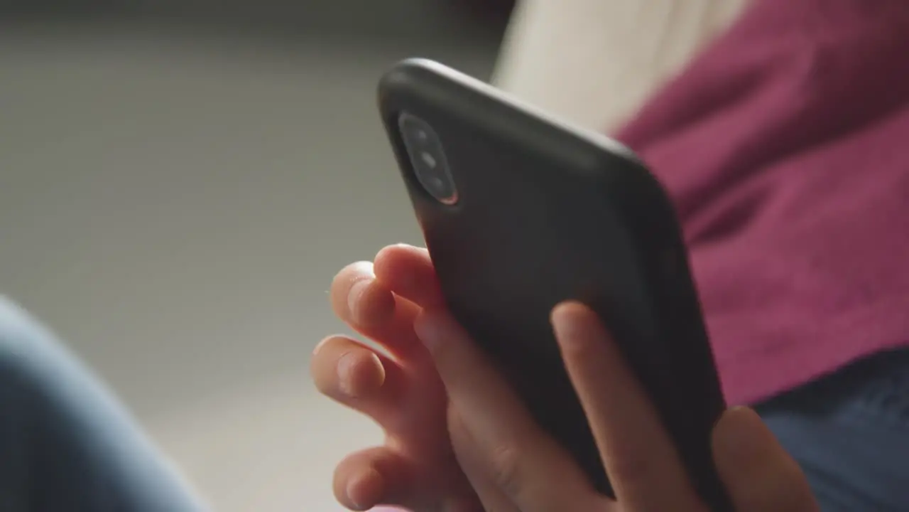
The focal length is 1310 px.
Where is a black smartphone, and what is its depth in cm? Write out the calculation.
Location: (550, 252)
Endpoints: (401, 63), (728, 508)
Apparent size = sqrt((728 - 401)^2 + (508 - 63)^2) = 552 px
True size ≈ 12.8 cm
Depth = focal length * true size / apparent size = 1310 * 12.8 / 552 = 30.4 cm
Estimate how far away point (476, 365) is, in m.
0.36
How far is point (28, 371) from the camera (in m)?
0.42
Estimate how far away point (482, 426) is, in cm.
35.5
